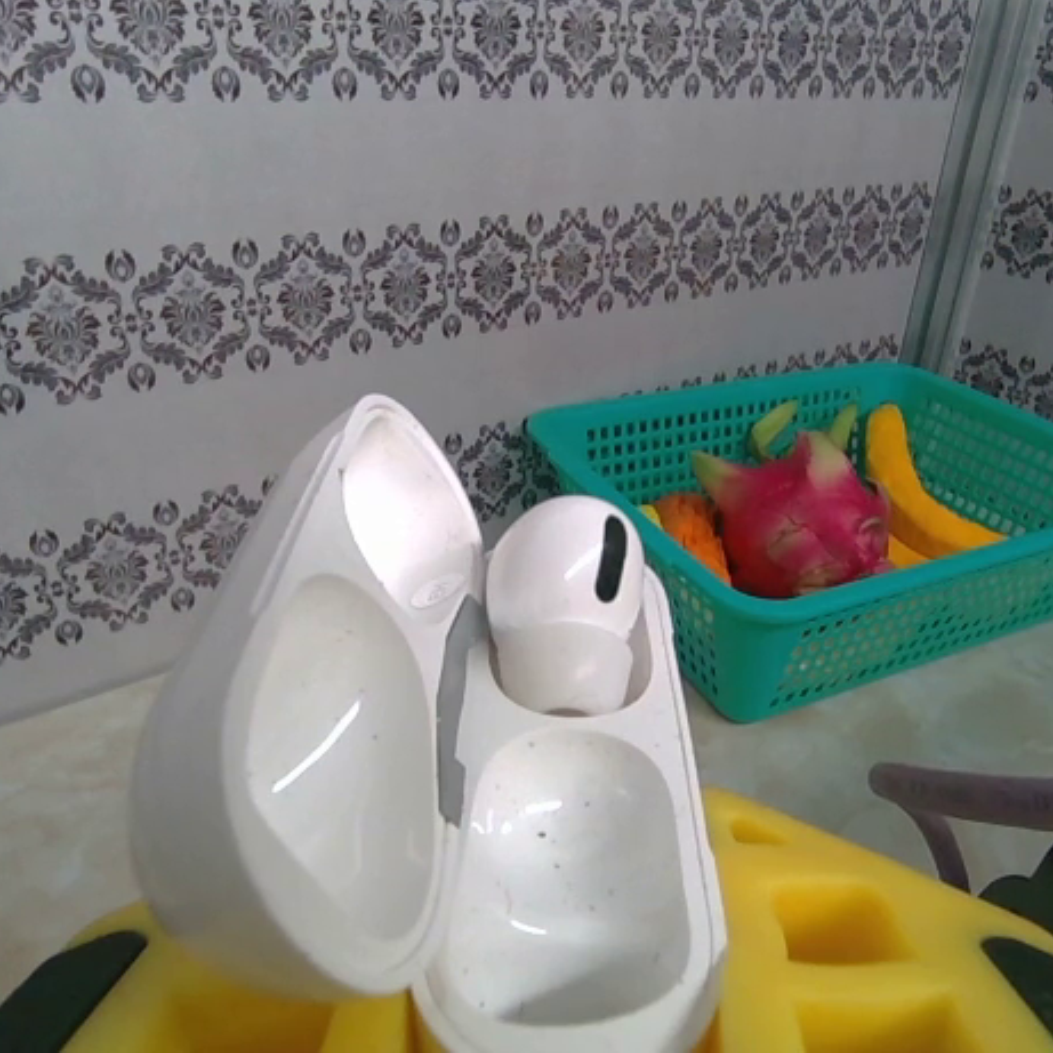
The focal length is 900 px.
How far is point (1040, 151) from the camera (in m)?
0.72
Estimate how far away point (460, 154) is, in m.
0.50
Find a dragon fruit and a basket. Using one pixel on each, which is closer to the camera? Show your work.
Dragon fruit: at (805, 526), depth ~ 52.9 cm
Basket: at (1008, 469), depth ~ 64.4 cm
Compare the depths: 52.9 < 64.4
Closer to the camera: dragon fruit
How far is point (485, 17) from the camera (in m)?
0.48
